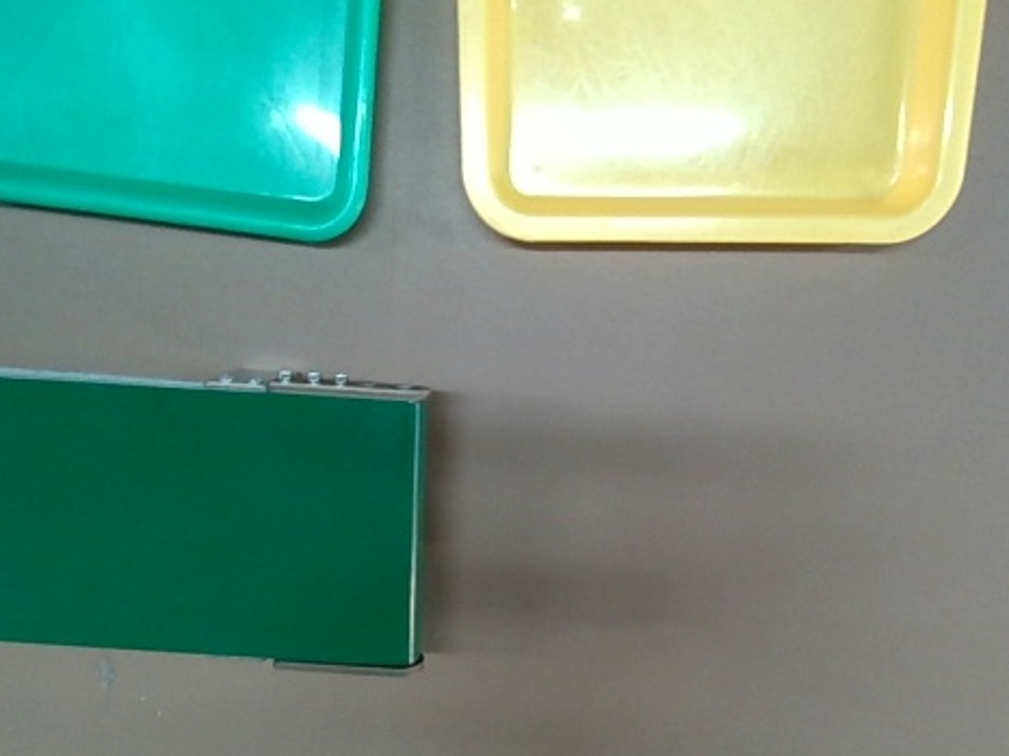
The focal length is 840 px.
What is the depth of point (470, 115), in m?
0.439
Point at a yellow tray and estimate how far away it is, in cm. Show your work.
Position in the image: (771, 109)
Edges: (462, 108), (971, 108)
Apparent size = 971 − 462 = 509 px
Actual size ≈ 26.5 cm
Distance = focal length × actual size / apparent size = 840 × 26.5 / 509 = 43.7 cm
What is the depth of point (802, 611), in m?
0.529
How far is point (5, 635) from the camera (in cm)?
45.9
